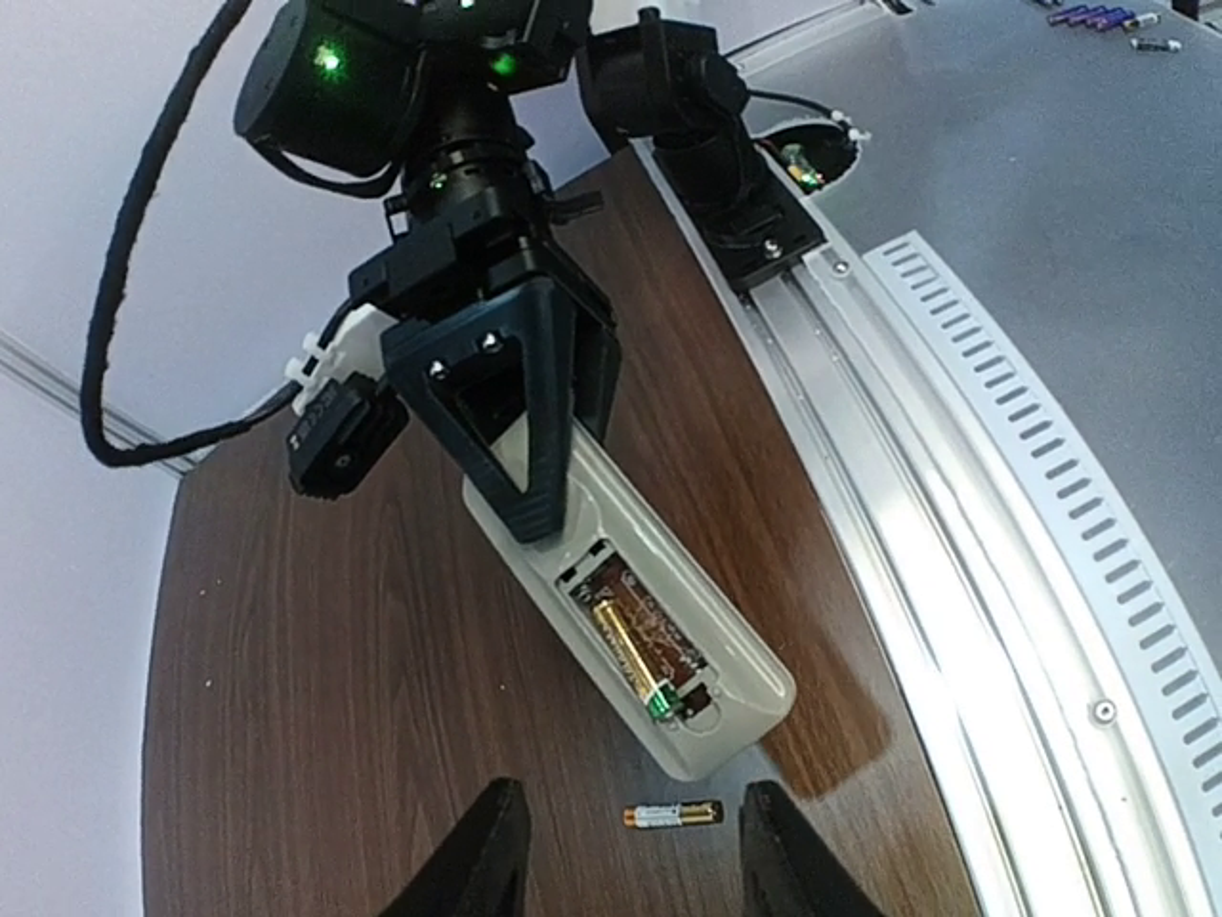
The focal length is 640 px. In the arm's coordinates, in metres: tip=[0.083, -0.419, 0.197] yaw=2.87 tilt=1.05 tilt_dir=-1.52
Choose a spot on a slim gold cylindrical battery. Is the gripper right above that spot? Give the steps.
Slim gold cylindrical battery: pixel (673, 816)
Spot straight below the gripper: (844, 808)
Error right in the image ≈ -0.074 m
Error up in the image ≈ 0.001 m
Image right, in the arm's axes = (cos(yaw), sin(yaw)) = (cos(2.87), sin(2.87)) = (-0.963, 0.268)
Image up, in the arm's axes = (-sin(yaw), cos(yaw)) = (-0.268, -0.963)
Move = error right × image right + error up × image up = -0.074 × (-0.963, 0.268) + 0.001 × (-0.268, -0.963) = (0.071, -0.021) m
New position = tip + move = (0.083, -0.419) + (0.071, -0.021) = (0.154, -0.440) m
Distance to move = √(0.071² + (-0.021)²) = 0.074 m
Lined up (within 0.02 m)? 0.074 ≥ 0.02, so no
